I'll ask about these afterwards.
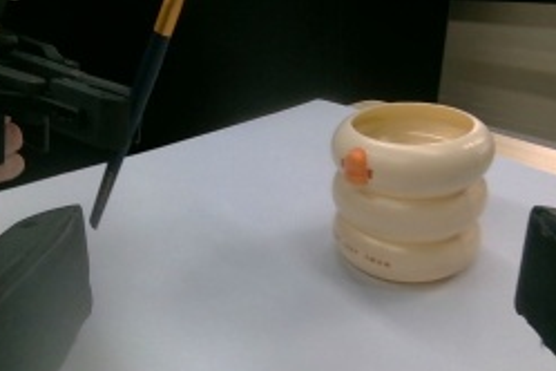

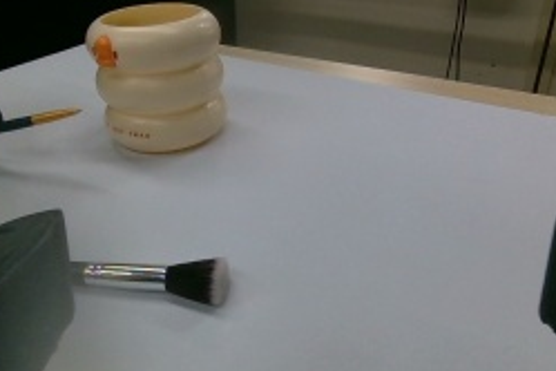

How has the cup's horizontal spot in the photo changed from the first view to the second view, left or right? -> left
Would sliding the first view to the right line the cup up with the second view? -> no
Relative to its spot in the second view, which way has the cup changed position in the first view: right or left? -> right
